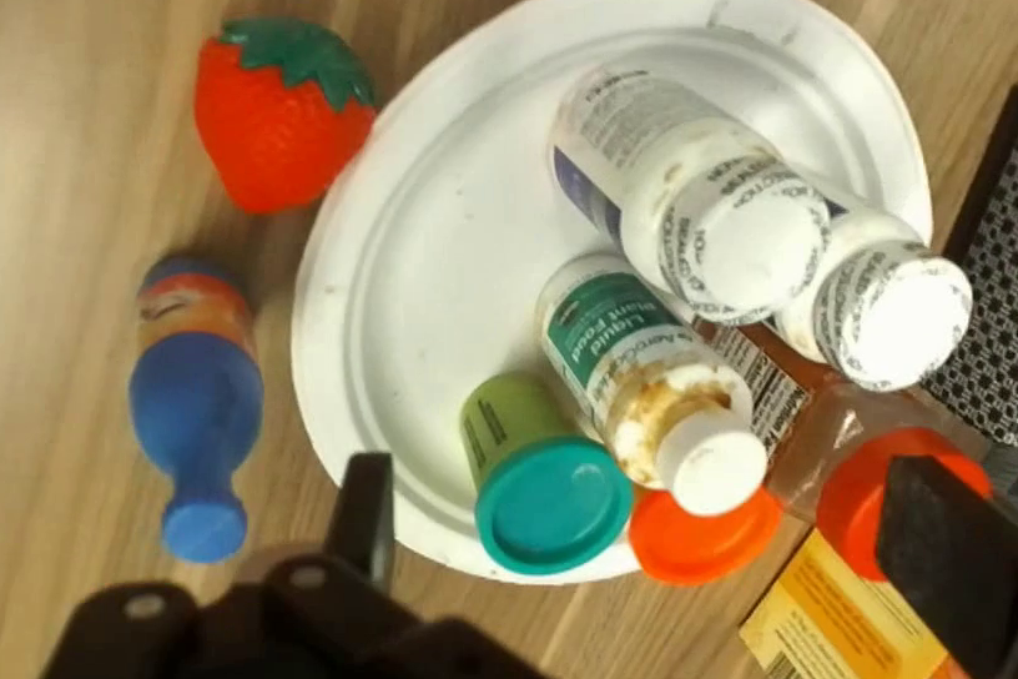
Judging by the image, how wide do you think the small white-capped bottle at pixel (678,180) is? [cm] 4.2 centimeters
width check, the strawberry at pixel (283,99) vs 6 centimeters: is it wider No
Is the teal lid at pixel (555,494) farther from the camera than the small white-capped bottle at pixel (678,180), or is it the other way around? The teal lid
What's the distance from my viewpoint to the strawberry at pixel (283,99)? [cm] 21.8 centimeters
